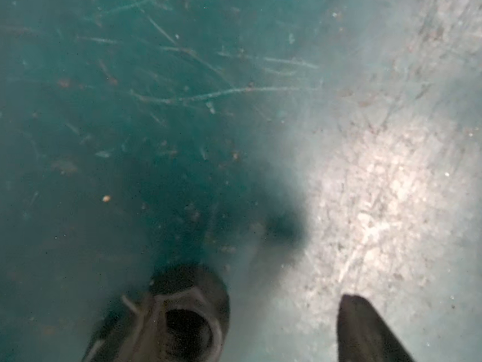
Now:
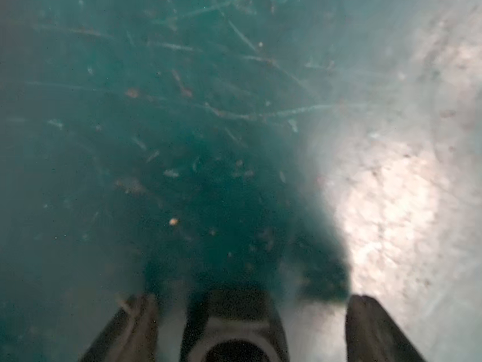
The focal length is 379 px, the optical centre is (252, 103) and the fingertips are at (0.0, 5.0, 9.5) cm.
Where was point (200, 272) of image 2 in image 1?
[133, 244]
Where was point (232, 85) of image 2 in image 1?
[154, 74]
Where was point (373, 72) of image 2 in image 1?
[278, 58]
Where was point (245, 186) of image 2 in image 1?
[171, 164]
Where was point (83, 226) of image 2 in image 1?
[23, 206]
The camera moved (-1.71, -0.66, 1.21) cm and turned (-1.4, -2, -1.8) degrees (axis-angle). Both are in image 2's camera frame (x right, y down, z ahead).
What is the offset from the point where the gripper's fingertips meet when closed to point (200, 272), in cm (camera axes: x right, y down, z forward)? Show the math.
In image 1: (133, 244)
Lens distortion: small
With the camera's turn undone = (133, 244) rotated by (1.4, 2, 1.8) degrees = (144, 229)
Disparity in x = 144 - 200 = -56 px
Pixels from centre = 144 - 252 = -108 px
Depth = (focal length * move right - pixels from centre * move ahead) / disparity = (379 * (-1.71) - (-108) * 1.21) / (-56) = (-648.09 - (-130.68)) / (-56) = -517.41 / (-56) = 9.2 cm
Right of the camera ≈ -1.3 cm
Down from the camera ≈ 3.9 cm
Offset = (right, down, depth) - fingertips = (-1.3, 3.9, 9.2) - (0.0, 5.0, 9.5) = (-1.3, -1.1, -0.3) cm
Would the fingertips close on that exact spot? maybe
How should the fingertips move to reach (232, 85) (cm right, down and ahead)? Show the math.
In image 1: (154, 74)
Lens distortion: small
With the camera's turn undone = (154, 74) rotated by (1.4, 2, 1.8) degrees = (169, 62)
Disparity in x = 169 - 232 = -63 px
Pixels from centre = 169 - 252 = -83 px
Depth = (focal length * move right - pixels from centre * move ahead) / disparity = (379 * (-1.71) - (-83) * 1.21) / (-63) = (-648.09 - (-100.43)) / (-63) = -547.66 / (-63) = 8.7 cm
Right of the camera = (x - centre x) * depth / focal length = (232 - 252) * 8.7 / 379 = -0.5 cm
Down from the camera = (y - centre y) * depth / focal length = (85 - 103) * 8.7 / 379 = -0.4 cm
Offset = (right, down, depth) - fingertips = (-0.5, -0.4, 8.7) - (0.0, 5.0, 9.5) = (-0.5, -5.4, -0.8) cm
Would the fingertips close on that exact spot? no
